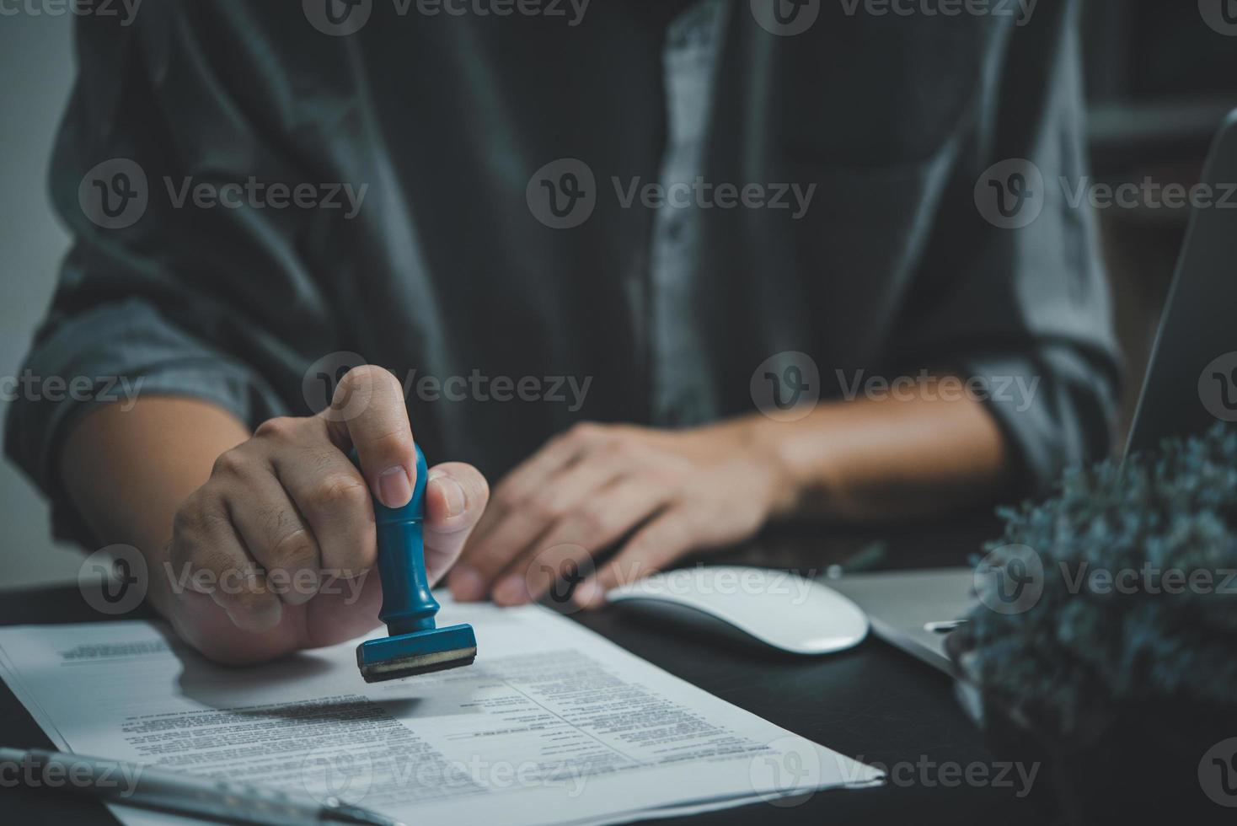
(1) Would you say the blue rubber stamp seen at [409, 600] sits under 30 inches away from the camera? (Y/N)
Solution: Y
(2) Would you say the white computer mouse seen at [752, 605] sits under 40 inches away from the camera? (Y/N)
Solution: Y
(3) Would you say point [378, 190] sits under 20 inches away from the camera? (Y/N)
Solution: N
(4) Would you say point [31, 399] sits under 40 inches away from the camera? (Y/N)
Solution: Y
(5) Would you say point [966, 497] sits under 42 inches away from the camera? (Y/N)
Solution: Y
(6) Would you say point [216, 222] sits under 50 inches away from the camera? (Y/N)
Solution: Y
